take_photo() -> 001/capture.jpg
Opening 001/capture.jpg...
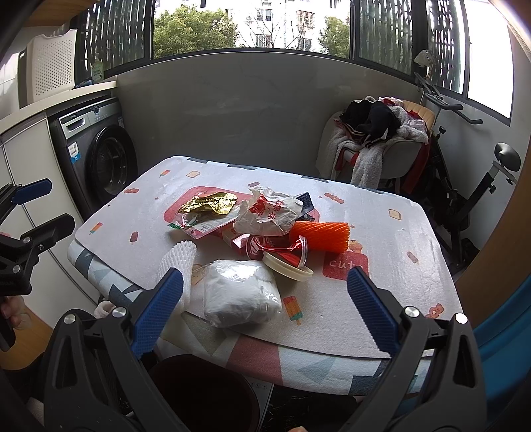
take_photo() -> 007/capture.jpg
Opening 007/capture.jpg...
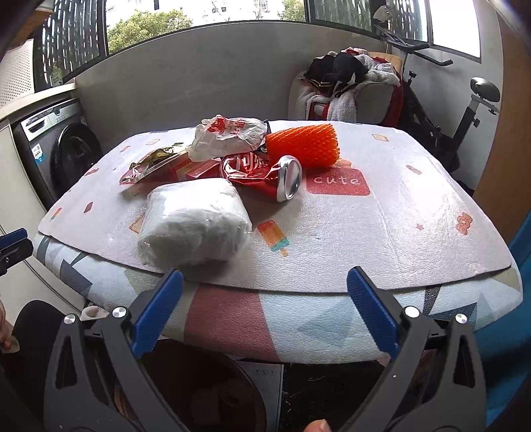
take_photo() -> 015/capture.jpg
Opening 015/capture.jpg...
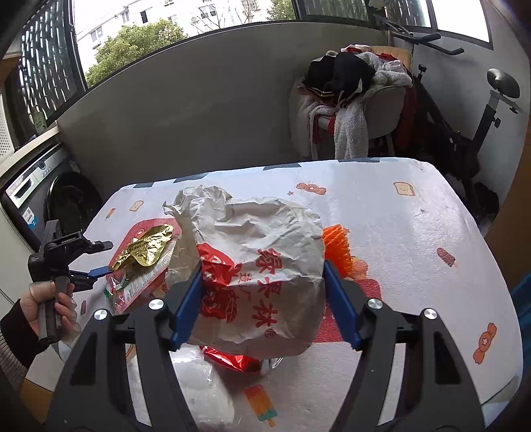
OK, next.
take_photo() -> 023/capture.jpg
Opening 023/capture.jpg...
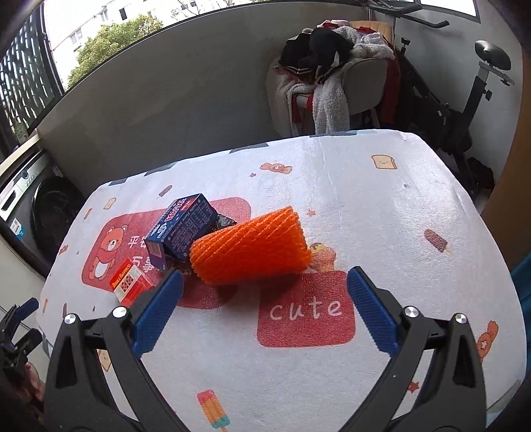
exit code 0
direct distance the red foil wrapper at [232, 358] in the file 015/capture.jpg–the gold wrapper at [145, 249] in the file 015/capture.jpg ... 24.1 cm
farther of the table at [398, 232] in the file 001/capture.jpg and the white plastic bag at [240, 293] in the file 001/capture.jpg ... The table
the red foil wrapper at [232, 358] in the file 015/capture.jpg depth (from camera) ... 14.8 cm
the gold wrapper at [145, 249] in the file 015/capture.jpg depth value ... 30.0 cm
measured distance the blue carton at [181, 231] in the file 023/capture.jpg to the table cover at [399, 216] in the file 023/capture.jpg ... 26.7 cm
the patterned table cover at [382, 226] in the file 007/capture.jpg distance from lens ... 21.1 cm
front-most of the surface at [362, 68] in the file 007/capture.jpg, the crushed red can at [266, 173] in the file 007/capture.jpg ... The crushed red can at [266, 173] in the file 007/capture.jpg
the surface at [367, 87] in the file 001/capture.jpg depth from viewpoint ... 110.4 cm
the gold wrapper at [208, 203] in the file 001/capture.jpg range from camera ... 44.7 cm
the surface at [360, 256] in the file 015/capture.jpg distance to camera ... 25.1 cm
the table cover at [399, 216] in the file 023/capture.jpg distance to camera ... 21.9 cm
